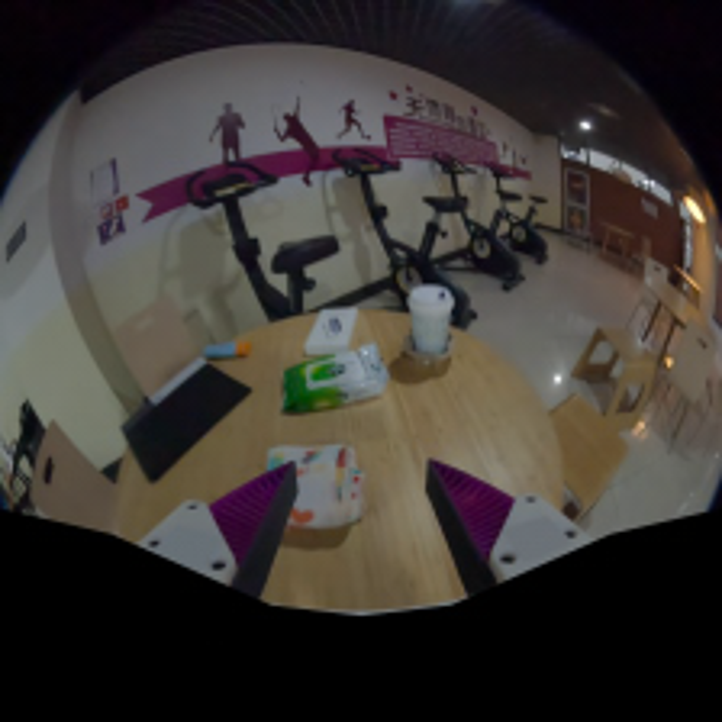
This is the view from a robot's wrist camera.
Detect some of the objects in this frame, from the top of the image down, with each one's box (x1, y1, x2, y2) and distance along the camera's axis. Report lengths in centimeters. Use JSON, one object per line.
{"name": "black exercise bike", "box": [332, 148, 477, 329], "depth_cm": 205.9}
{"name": "black exercise bike", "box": [435, 155, 525, 290], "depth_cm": 296.7}
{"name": "black exercise bike", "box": [187, 161, 338, 322], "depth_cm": 102.7}
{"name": "black exercise bike", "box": [487, 164, 548, 264], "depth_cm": 367.5}
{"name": "white plastic cup", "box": [409, 284, 454, 355], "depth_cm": 51.6}
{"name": "wooden chair", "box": [113, 297, 200, 396], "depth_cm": 110.0}
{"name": "orange and blue tube", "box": [203, 342, 251, 358], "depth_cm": 72.3}
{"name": "green wet wipes pack", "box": [284, 345, 387, 413], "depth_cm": 53.6}
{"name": "black laptop", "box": [122, 364, 251, 480], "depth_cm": 48.3}
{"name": "patterned cloth pouch", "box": [268, 445, 364, 529], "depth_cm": 33.9}

